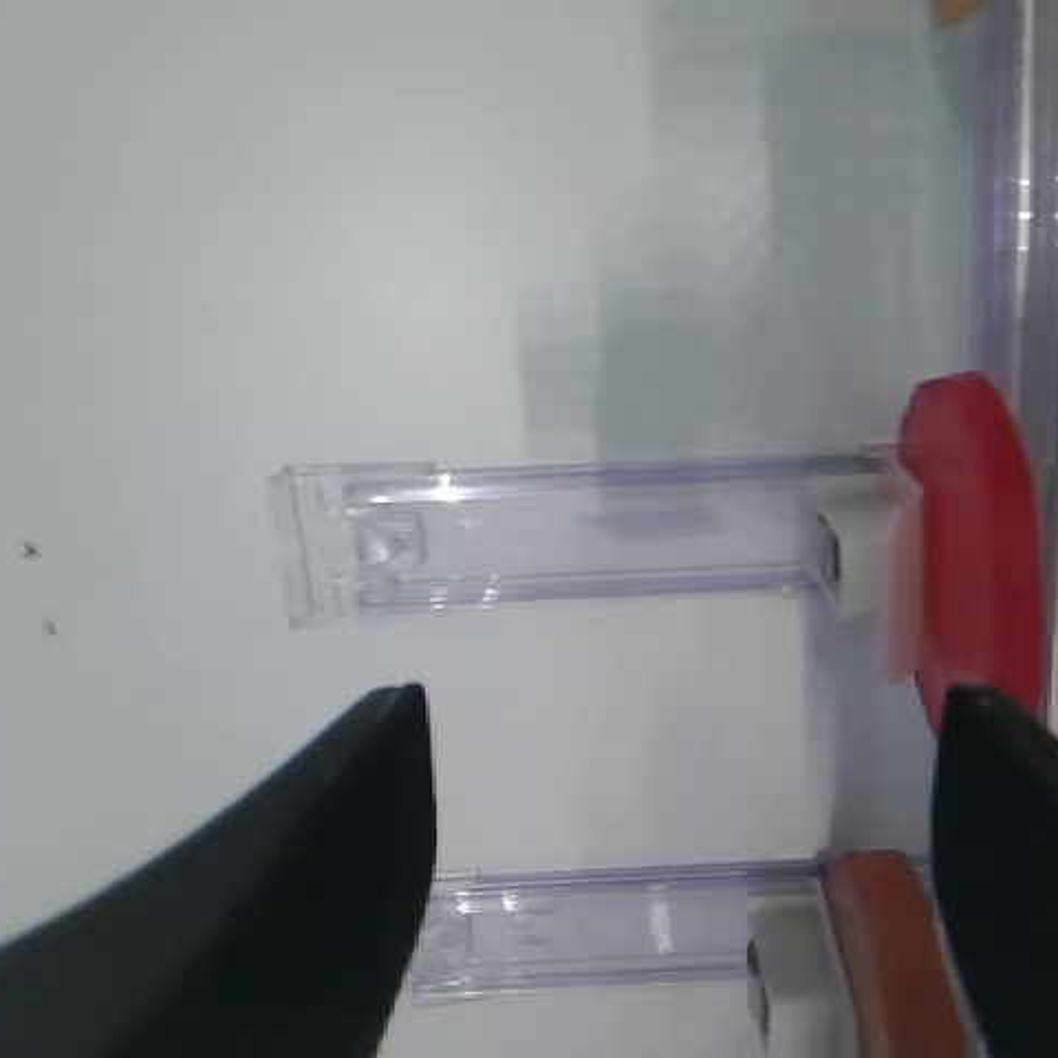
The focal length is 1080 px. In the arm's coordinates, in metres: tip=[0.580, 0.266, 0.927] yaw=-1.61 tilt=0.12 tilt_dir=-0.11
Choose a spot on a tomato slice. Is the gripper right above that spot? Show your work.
Tomato slice: at (975, 541)
Going straight down, the gripper lands at: (672, 449)
Error right in the picture ≈ 0.053 m
Error up in the picture ≈ -0.002 m
Picture right, in the arm's axes = (cos(yaw), sin(yaw)) = (cos(-1.61), sin(-1.61)) = (-0.039, -0.999)
Picture up, in the arm's axes = (-sin(yaw), cos(yaw)) = (0.999, -0.039)
Move = error right · picture right + error up · picture up = 0.053 · (-0.039, -0.999) + (-0.002) · (0.999, -0.039) = (-0.004, -0.053) m
Goal = tip + move = (0.580, 0.266) + (-0.004, -0.053) = (0.576, 0.213) m
Distance to move = √((-0.004)² + (-0.053)²) = 0.053 m
Lined up (within 0.02 m)? 0.053 ≥ 0.02, so no
